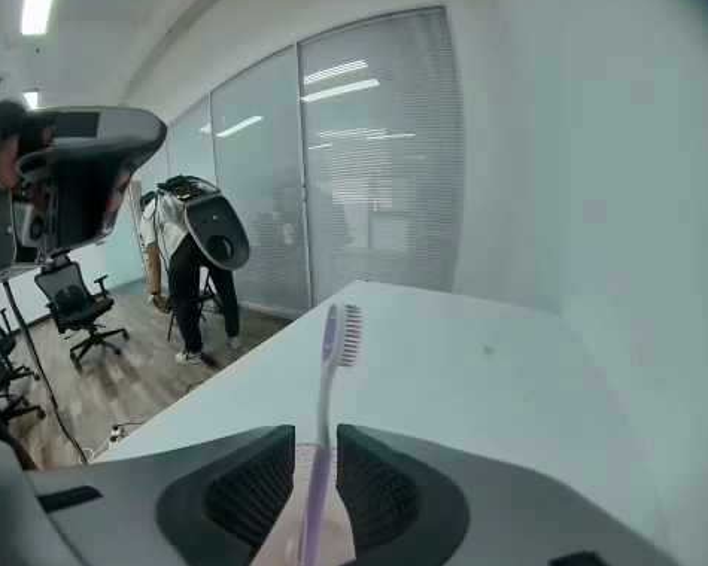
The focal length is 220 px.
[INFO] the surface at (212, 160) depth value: 194.0 cm.
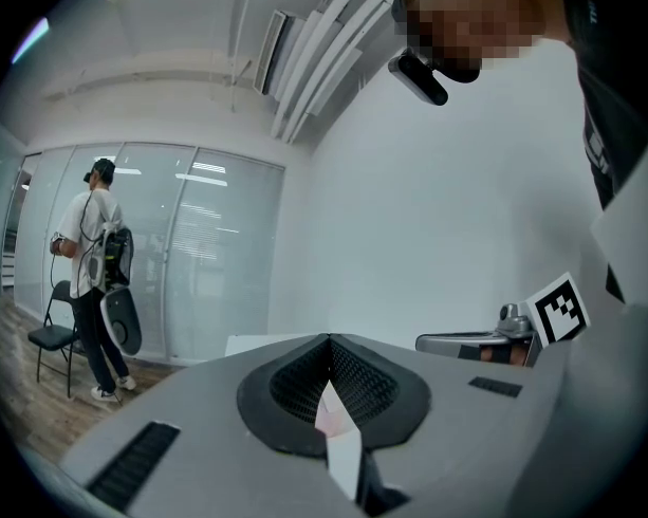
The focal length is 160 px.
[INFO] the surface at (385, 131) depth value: 72.7 cm.
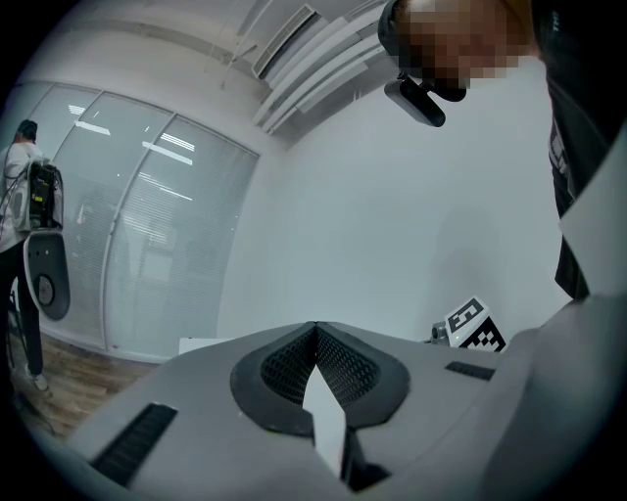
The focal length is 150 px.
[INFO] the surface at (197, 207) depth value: 112.2 cm.
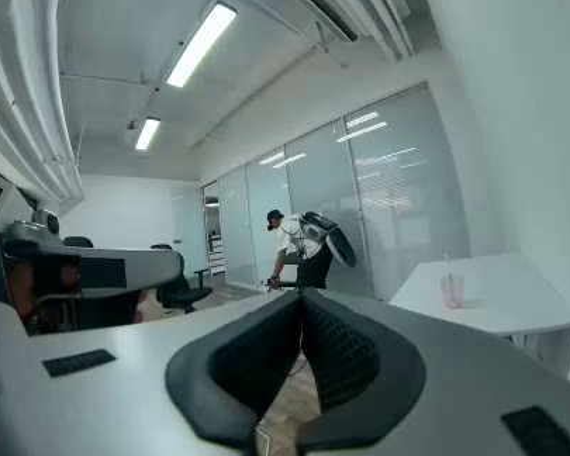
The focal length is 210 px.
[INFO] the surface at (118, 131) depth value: 351.4 cm.
